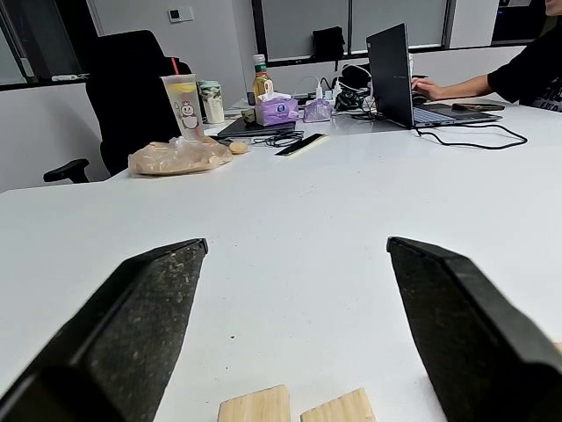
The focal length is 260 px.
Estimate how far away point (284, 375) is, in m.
0.169
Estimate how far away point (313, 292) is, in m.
0.231
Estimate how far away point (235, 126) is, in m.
0.955
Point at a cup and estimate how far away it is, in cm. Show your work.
Pixel: (181, 105)
Opposite edges: (172, 109), (199, 104)
Size in pixels = √((199 - 172)² + (109 - 104)²) = 27 px
Real size ≈ 6.8 cm
Depth = focal length · real size / size in pixels = 260 · 6.8 / 27 = 65.5 cm
